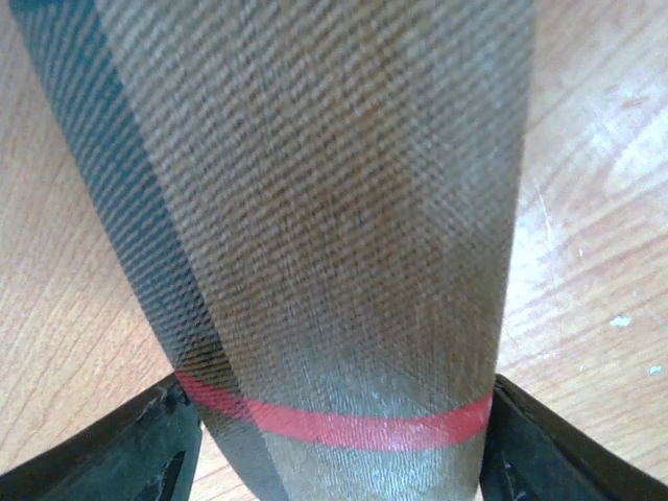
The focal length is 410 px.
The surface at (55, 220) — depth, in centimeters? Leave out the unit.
9.3

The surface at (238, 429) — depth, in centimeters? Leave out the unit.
8.4

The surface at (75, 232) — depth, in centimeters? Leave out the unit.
9.5

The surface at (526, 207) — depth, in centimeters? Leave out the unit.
8.5

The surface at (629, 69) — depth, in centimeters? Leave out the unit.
7.0

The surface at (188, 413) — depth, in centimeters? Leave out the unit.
8.7

